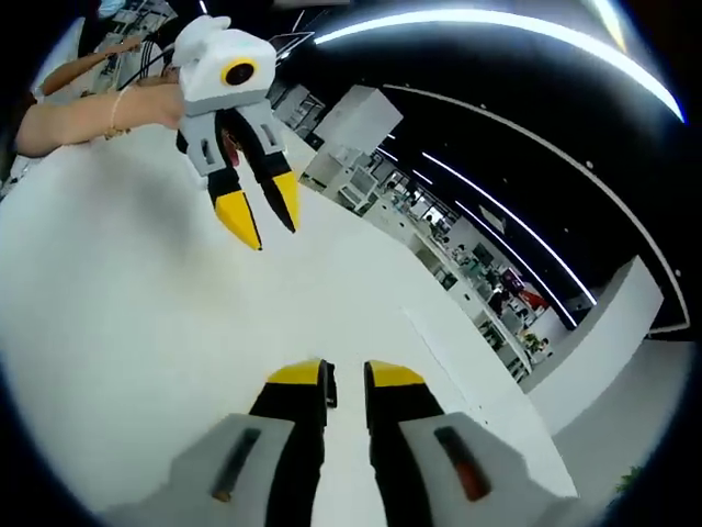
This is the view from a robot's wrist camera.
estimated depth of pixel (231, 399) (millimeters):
113
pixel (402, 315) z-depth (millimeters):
414
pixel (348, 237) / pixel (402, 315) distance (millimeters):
238
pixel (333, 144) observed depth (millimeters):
4533
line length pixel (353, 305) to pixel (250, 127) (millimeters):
253
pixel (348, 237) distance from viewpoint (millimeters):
560
